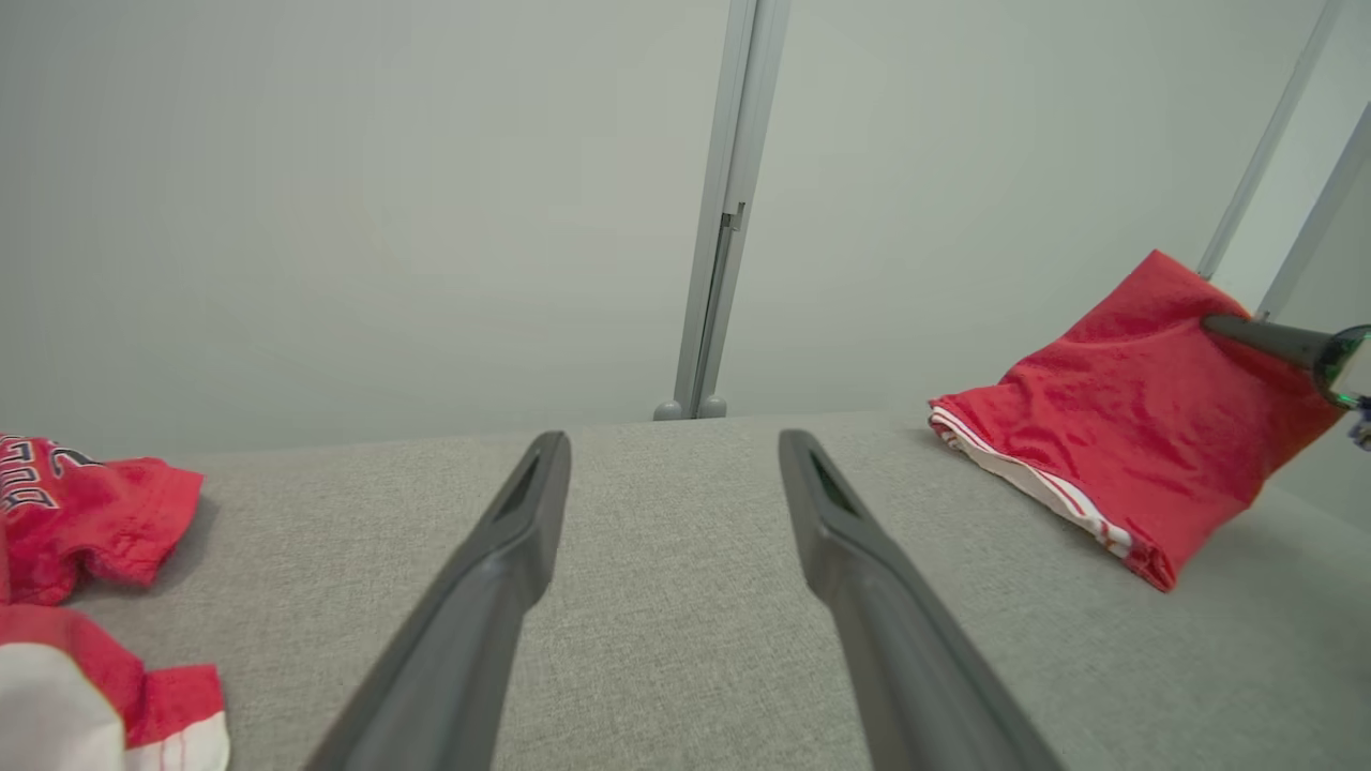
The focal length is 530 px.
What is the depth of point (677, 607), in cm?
22.5
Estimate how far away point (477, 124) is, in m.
0.50
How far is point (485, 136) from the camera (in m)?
0.51
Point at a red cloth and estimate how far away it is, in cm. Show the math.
Position in the image: (1149, 410)
Endpoints: (1064, 334), (1243, 510)
Span in pixels = √((1243 − 1064)² + (510 − 334)²) = 251 px
Physical span ≈ 15.8 cm
Distance from the camera = focal length × physical span / span in pixels = 530 × 15.8 / 251 = 33.4 cm
